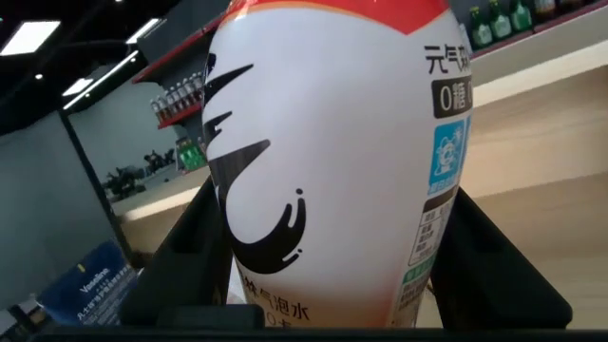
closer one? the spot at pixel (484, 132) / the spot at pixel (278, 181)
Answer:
the spot at pixel (278, 181)
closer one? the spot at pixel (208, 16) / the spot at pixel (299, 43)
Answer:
the spot at pixel (299, 43)
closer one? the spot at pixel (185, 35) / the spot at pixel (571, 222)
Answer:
the spot at pixel (571, 222)
